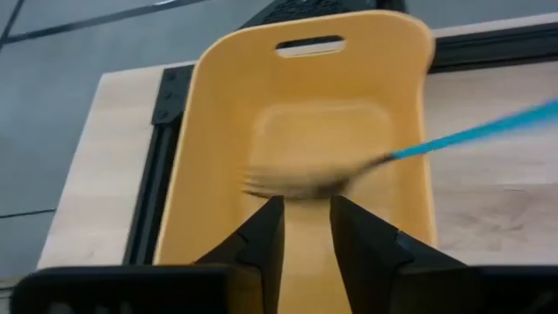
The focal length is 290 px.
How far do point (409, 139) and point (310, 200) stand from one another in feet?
0.27

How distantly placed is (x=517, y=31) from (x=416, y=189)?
15.5cm

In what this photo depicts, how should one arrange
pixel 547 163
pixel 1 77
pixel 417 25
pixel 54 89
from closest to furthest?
pixel 417 25 < pixel 547 163 < pixel 54 89 < pixel 1 77

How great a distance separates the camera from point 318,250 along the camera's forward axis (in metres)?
0.20

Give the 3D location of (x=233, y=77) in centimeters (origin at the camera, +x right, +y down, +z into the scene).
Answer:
(-3.6, -6.2, 22.5)

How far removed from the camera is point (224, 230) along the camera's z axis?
8.13 inches

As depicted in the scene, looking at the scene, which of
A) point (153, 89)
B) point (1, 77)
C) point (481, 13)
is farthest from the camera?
point (1, 77)

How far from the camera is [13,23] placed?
6.677 ft

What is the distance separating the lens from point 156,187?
0.787ft

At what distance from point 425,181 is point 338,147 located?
0.270 feet

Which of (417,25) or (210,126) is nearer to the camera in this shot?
(417,25)

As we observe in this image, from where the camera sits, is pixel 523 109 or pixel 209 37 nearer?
pixel 523 109

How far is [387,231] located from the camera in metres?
0.07

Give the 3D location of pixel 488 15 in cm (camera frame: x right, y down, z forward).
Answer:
(76.5, -51.8, 102.7)

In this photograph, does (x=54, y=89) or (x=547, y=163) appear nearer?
(x=547, y=163)

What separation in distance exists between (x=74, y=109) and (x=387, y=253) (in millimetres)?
1821

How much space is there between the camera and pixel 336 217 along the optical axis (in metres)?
0.09

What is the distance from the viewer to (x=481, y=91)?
21.2 centimetres

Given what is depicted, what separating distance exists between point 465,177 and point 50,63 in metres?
2.22

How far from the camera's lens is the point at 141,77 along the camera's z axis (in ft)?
1.03

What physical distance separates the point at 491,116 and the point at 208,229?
0.711 feet

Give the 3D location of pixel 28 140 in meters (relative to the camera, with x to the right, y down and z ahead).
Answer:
(-1.313, -0.088, 1.489)

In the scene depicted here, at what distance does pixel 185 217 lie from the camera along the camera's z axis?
0.556 ft
